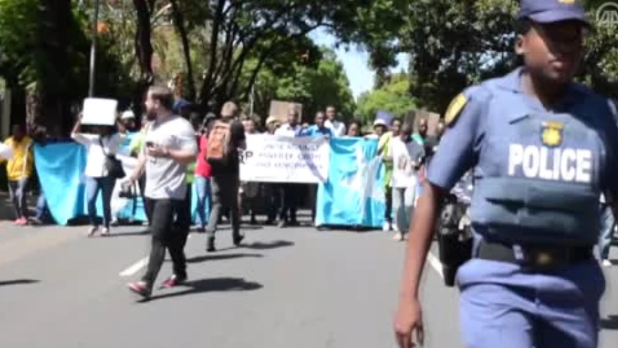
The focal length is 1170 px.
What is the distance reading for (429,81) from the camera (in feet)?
130

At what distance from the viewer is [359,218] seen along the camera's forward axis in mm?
17942

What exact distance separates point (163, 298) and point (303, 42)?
31.1 metres

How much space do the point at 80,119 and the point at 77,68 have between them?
701cm

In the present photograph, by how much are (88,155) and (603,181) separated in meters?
12.9

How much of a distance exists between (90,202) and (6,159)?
2058mm

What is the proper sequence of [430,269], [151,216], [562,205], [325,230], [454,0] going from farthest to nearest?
[454,0]
[325,230]
[430,269]
[151,216]
[562,205]

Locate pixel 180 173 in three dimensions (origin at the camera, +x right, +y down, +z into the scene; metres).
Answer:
(-1.10, 0.00, 9.97)

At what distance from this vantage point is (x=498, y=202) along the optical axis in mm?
3619

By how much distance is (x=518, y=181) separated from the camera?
3.60 m

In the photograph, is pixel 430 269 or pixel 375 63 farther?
pixel 375 63

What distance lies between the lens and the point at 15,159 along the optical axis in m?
17.2

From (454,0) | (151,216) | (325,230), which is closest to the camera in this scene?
(151,216)

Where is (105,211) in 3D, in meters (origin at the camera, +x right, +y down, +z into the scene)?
(-2.76, 0.51, 15.90)

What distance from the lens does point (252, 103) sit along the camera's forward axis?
6395 cm

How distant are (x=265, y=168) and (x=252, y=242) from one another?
3779 mm

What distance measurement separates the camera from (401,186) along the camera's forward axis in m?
16.6

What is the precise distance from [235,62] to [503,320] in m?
38.2

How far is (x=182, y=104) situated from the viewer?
12.5 metres

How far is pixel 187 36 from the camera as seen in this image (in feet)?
142

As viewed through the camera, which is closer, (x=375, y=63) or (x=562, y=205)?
(x=562, y=205)

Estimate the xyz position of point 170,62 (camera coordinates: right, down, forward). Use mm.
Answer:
(-6741, -5430, 56922)

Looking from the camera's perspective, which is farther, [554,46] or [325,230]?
[325,230]
